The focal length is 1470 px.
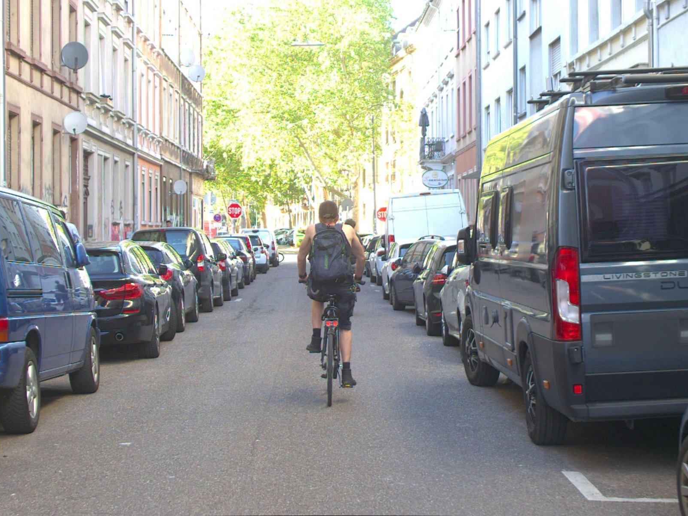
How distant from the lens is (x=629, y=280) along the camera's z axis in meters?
9.38

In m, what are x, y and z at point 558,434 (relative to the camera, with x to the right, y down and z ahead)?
(1.50, 1.23, 10.35)

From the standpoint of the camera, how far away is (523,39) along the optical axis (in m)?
42.1

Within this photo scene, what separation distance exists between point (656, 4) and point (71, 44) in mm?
16172

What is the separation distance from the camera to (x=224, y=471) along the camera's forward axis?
366 inches

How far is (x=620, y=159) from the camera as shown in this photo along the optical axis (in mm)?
9412

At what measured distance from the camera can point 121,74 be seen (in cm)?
4408

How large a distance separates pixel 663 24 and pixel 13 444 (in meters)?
16.3

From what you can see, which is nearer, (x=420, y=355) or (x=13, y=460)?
(x=13, y=460)

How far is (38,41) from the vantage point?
31918mm

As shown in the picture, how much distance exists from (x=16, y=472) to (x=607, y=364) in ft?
12.7

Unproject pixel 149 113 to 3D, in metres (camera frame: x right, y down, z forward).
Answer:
(-6.66, -4.91, 50.35)

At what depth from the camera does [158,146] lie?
5292 cm

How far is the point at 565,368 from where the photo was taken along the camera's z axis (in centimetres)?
937

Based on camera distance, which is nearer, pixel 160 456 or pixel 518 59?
pixel 160 456

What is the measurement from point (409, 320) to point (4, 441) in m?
16.7

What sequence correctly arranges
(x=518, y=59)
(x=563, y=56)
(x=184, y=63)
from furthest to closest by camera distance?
(x=184, y=63)
(x=518, y=59)
(x=563, y=56)

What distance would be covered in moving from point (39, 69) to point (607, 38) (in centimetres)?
1215

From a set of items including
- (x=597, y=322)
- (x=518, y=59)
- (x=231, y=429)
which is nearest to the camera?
(x=597, y=322)

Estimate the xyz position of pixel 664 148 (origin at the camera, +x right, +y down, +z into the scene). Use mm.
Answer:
(2042, -691, 9396)

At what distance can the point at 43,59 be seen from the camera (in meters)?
32.1

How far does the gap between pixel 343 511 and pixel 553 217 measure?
2536 millimetres

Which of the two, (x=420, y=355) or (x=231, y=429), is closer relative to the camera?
(x=231, y=429)
